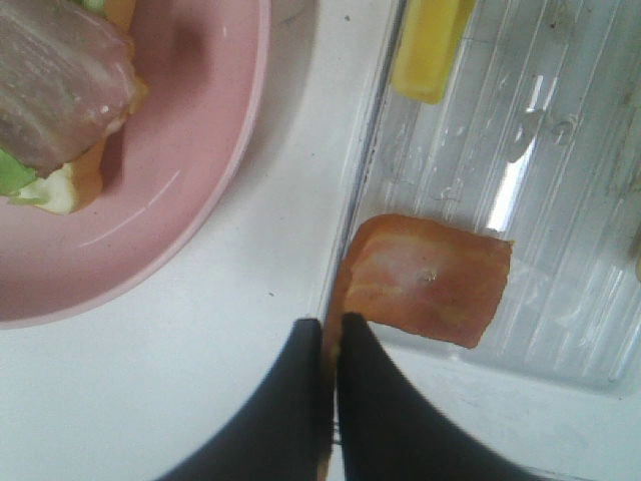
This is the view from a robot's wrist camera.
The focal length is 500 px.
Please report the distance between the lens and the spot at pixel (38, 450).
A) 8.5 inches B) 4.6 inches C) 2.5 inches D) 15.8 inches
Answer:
A
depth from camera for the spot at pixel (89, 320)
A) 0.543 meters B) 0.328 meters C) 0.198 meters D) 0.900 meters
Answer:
C
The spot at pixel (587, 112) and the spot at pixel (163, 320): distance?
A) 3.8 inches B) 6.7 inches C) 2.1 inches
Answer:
B
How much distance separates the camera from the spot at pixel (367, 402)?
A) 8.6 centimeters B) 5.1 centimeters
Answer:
A
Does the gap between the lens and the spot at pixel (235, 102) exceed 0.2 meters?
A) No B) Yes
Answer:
A
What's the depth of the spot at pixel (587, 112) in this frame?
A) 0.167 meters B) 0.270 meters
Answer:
A
